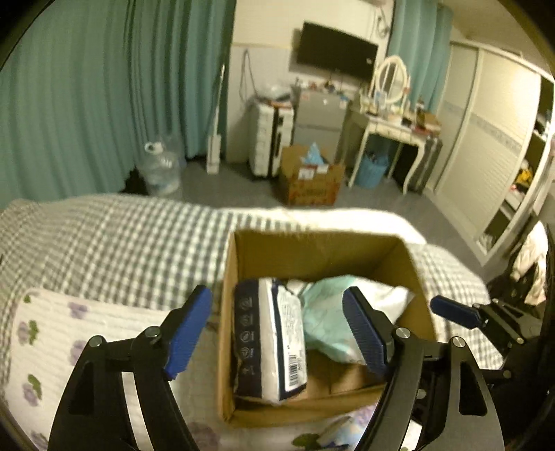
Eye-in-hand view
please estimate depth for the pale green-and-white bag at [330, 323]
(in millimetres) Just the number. 215
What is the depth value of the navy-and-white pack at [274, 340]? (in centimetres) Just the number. 16.9
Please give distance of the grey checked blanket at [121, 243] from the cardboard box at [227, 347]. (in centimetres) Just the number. 26.5
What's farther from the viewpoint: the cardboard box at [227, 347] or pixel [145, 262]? pixel [145, 262]
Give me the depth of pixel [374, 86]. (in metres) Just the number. 1.507
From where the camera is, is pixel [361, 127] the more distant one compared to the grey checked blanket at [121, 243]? Yep
